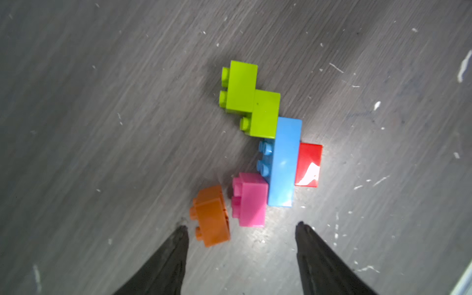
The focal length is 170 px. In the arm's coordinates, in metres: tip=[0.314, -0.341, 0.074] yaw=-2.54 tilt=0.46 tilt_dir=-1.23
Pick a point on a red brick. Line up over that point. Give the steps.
Red brick: at (309, 165)
Where the gripper would land: (234, 215)
Offset right in the picture ≈ 0.058 m
Offset up in the picture ≈ 0.034 m
Picture right, in the arm's axes = (cos(yaw), sin(yaw)) = (cos(-2.54), sin(-2.54)) = (-0.824, -0.566)
Picture up, in the arm's axes = (-sin(yaw), cos(yaw)) = (0.566, -0.824)
Move = offset right × picture right + offset up × picture up = 0.058 × (-0.824, -0.566) + 0.034 × (0.566, -0.824) = (-0.029, -0.061) m
New position = tip + move = (0.314, -0.341) + (-0.029, -0.061) = (0.285, -0.402) m
Length of the move = √((-0.029)² + (-0.061)²) = 0.068 m
Lined up to begin with (within 0.02 m)? 0.068 ≥ 0.02, so no
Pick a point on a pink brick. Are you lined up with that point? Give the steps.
Pink brick: at (251, 199)
Where the gripper would land: (234, 215)
Offset right in the picture ≈ 0.013 m
Offset up in the picture ≈ 0.012 m
Picture right, in the arm's axes = (cos(yaw), sin(yaw)) = (cos(-2.54), sin(-2.54)) = (-0.824, -0.566)
Picture up, in the arm's axes = (-sin(yaw), cos(yaw)) = (0.566, -0.824)
Move = offset right × picture right + offset up × picture up = 0.013 × (-0.824, -0.566) + 0.012 × (0.566, -0.824) = (-0.004, -0.017) m
New position = tip + move = (0.314, -0.341) + (-0.004, -0.017) = (0.310, -0.358) m
Length of the move = √((-0.004)² + (-0.017)²) = 0.017 m
Lined up (within 0.02 m)? 0.017 < 0.02, so yes
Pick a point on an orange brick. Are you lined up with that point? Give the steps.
Orange brick: at (211, 215)
Where the gripper would land: (234, 215)
Offset right in the picture ≈ -0.016 m
Offset up in the picture ≈ 0.003 m
Picture right, in the arm's axes = (cos(yaw), sin(yaw)) = (cos(-2.54), sin(-2.54)) = (-0.824, -0.566)
Picture up, in the arm's axes = (-sin(yaw), cos(yaw)) = (0.566, -0.824)
Move = offset right × picture right + offset up × picture up = -0.016 × (-0.824, -0.566) + 0.003 × (0.566, -0.824) = (0.015, 0.007) m
New position = tip + move = (0.314, -0.341) + (0.015, 0.007) = (0.329, -0.334) m
Length of the move = √(0.015² + 0.007²) = 0.017 m
Lined up (within 0.02 m)? 0.017 < 0.02, so yes
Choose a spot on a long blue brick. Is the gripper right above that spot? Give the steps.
Long blue brick: at (283, 163)
Where the gripper would land: (234, 215)
Offset right in the picture ≈ 0.037 m
Offset up in the picture ≈ 0.036 m
Picture right, in the arm's axes = (cos(yaw), sin(yaw)) = (cos(-2.54), sin(-2.54)) = (-0.824, -0.566)
Picture up, in the arm's axes = (-sin(yaw), cos(yaw)) = (0.566, -0.824)
Move = offset right × picture right + offset up × picture up = 0.037 × (-0.824, -0.566) + 0.036 × (0.566, -0.824) = (-0.010, -0.051) m
New position = tip + move = (0.314, -0.341) + (-0.010, -0.051) = (0.304, -0.392) m
Length of the move = √((-0.010)² + (-0.051)²) = 0.052 m
Lined up (within 0.02 m)? 0.052 ≥ 0.02, so no
